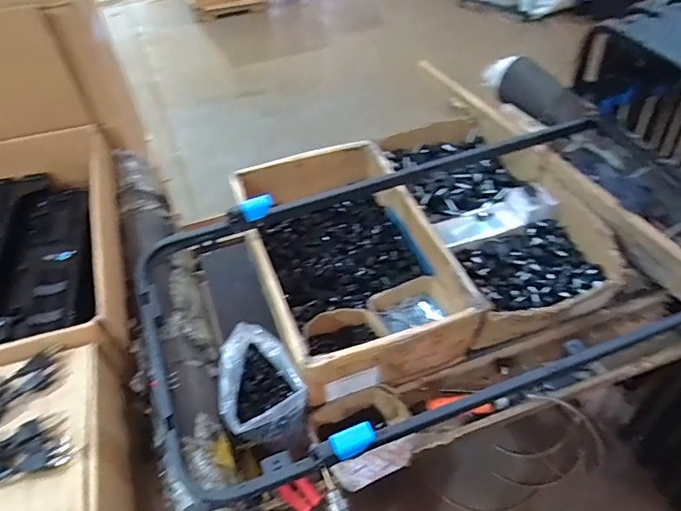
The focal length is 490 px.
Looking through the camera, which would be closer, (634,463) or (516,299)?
(516,299)

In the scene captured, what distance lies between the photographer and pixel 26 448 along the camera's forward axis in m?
0.635

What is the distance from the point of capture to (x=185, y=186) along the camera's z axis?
2255mm

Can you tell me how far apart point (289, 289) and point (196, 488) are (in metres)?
0.466

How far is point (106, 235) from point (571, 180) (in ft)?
3.161

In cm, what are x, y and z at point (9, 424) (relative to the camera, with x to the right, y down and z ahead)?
(-46.2, 23.6, 65.0)

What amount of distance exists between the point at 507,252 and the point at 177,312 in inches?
27.69

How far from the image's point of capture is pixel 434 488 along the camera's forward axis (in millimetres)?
1439

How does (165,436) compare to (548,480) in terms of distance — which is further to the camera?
(548,480)

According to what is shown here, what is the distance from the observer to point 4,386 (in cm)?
68.9

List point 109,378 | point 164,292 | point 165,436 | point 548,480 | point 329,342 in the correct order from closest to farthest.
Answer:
point 165,436, point 109,378, point 164,292, point 329,342, point 548,480

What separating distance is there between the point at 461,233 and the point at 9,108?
1027 mm

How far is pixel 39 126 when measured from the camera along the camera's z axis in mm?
1049

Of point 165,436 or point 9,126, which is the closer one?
point 165,436

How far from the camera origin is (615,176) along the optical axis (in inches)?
42.62

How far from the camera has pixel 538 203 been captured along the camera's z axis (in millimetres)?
1149

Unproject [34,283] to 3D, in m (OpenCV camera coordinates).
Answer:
(-0.595, 0.054, 0.920)

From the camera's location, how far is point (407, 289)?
1087 millimetres

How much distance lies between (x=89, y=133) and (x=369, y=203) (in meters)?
0.658

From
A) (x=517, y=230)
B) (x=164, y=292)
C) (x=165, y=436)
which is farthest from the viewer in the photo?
(x=517, y=230)

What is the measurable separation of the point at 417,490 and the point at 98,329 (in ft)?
3.612

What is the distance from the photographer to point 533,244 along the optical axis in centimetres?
110.3

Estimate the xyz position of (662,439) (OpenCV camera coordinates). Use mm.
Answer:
(989, 568, 1545)
